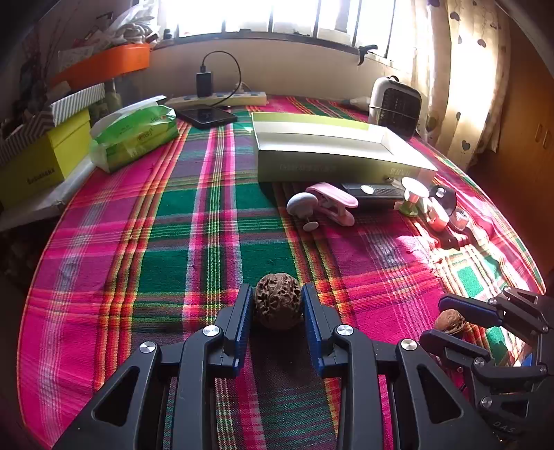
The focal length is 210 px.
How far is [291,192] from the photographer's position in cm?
20.6

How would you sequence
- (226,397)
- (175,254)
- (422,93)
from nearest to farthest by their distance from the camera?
1. (226,397)
2. (175,254)
3. (422,93)

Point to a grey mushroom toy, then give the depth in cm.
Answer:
(301, 204), 16.5 cm

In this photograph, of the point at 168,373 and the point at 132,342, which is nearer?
the point at 168,373

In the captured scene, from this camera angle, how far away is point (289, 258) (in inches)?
6.00

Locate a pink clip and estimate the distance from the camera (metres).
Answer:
(331, 202), 0.175 metres

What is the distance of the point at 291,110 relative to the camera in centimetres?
43.3

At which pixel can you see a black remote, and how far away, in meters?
[374, 192], 0.185 meters

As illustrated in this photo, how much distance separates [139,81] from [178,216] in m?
0.581

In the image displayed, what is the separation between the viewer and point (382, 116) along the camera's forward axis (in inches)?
13.88

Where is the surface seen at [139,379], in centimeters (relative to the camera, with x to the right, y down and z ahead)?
(-4.5, 4.7, 4.7)

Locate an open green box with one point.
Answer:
(331, 148)

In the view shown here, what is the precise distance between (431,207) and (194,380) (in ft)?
0.841

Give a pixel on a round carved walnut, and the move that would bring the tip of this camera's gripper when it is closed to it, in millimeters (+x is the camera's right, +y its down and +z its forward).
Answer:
(277, 300), offset (1, -2, -26)

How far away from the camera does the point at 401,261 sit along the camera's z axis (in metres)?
0.157

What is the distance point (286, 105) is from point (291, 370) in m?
0.550

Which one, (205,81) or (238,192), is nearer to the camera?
(238,192)

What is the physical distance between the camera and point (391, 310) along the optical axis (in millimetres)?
127

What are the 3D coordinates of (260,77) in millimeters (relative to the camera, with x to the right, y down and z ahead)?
(-50, -481, 521)

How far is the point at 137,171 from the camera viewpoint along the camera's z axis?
221 mm

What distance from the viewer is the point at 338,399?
3.45 inches

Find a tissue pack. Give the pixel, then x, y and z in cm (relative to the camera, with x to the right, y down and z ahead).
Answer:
(134, 133), at (-20.0, -14.3, 22.5)

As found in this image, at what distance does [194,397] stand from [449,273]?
21.4 cm
